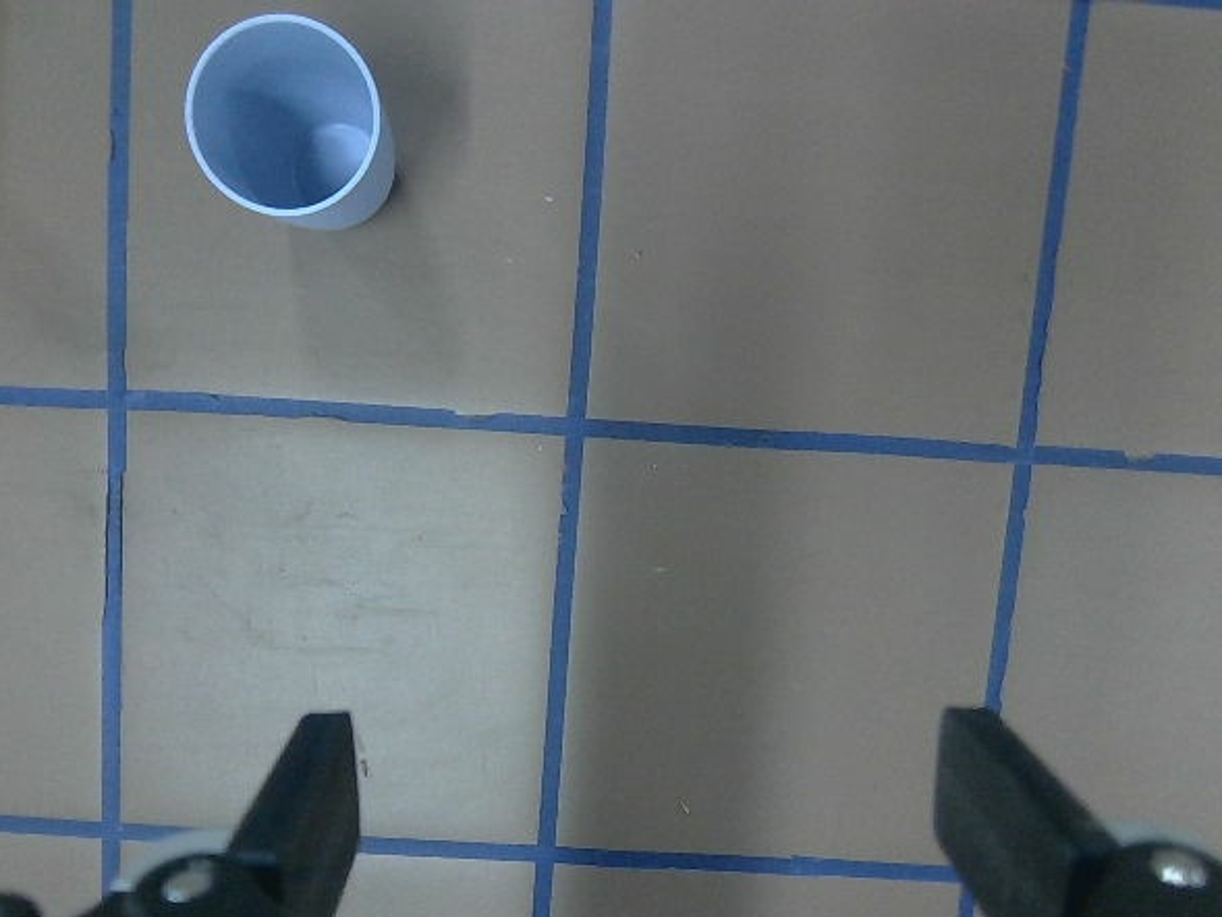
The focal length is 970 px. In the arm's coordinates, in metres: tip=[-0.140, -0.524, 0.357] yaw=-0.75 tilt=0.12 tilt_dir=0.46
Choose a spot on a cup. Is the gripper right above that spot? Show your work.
Cup: at (289, 133)
Where the gripper would land: (585, 501)
Gap right in the picture ≈ -0.143 m
Gap up in the picture ≈ 0.186 m
Picture right, in the arm's axes = (cos(yaw), sin(yaw)) = (cos(-0.75), sin(-0.75)) = (0.732, -0.682)
Picture up, in the arm's axes = (-sin(yaw), cos(yaw)) = (0.682, 0.732)
Move = gap right × picture right + gap up × picture up = -0.143 × (0.732, -0.682) + 0.186 × (0.682, 0.732) = (0.022, 0.234) m
Goal = tip + move = (-0.140, -0.524) + (0.022, 0.234) = (-0.118, -0.290) m
Length of the move = √(0.022² + 0.234²) = 0.235 m
Lined up (within 0.02 m)? 0.235 ≥ 0.02, so no
